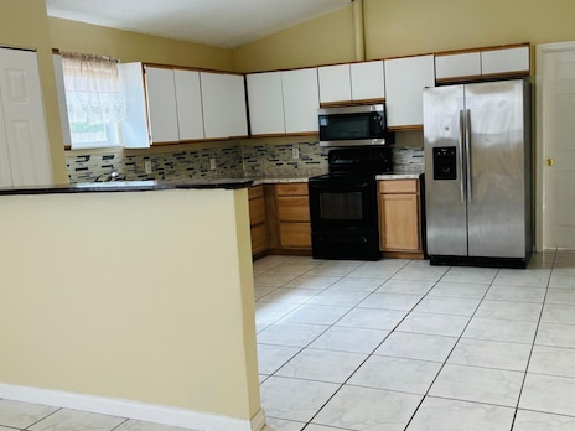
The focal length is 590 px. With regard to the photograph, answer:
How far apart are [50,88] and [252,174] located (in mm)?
3148

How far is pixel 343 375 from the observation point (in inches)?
118

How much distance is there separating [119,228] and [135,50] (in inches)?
130

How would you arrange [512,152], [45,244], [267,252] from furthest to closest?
[267,252] > [512,152] > [45,244]

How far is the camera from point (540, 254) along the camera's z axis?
17.6 feet

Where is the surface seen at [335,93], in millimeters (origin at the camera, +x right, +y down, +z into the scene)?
(482, -1226, 5909)

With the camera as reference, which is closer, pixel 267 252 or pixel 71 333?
pixel 71 333

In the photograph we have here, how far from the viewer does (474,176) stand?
195 inches

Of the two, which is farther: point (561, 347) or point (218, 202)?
point (561, 347)

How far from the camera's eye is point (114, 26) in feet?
17.1

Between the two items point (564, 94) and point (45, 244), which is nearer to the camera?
point (45, 244)

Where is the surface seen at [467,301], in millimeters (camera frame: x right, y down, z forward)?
(1281, 612, 4091)

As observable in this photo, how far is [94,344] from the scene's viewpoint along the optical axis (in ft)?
9.16

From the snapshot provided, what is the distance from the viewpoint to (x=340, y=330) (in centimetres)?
371

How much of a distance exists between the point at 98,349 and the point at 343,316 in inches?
68.1

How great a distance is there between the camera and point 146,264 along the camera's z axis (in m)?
2.60

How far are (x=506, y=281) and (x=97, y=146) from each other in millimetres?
3518

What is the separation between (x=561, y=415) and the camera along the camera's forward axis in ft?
7.90

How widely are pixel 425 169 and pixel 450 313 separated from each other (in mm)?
1687

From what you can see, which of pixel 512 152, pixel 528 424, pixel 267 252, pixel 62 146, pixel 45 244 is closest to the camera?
pixel 528 424

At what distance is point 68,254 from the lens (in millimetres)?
2791

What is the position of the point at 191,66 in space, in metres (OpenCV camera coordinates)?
(-0.98, -1.53, 6.14)

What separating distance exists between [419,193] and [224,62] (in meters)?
2.74
